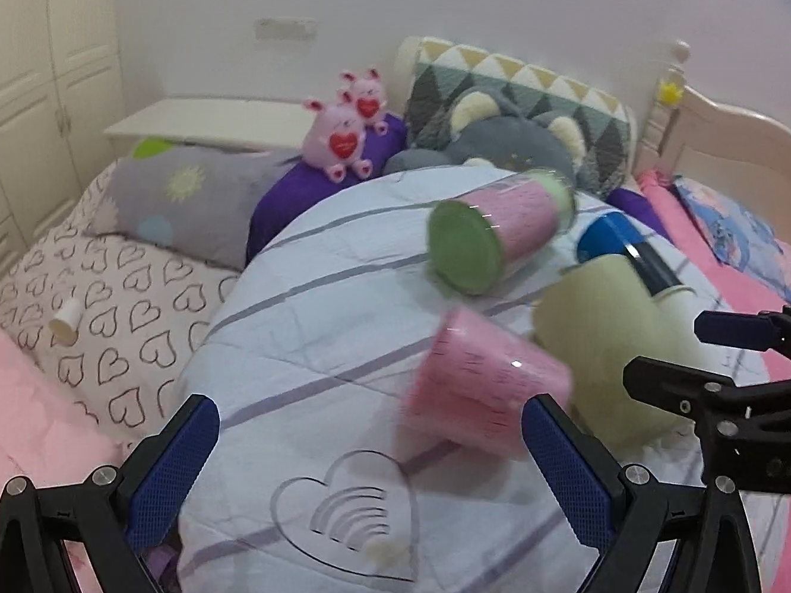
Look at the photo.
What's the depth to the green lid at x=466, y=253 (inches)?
Roughly 9.2 inches
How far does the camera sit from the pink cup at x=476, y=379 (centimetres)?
Roughly 13.8 centimetres
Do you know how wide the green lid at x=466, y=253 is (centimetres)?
Roughly 6.5 centimetres
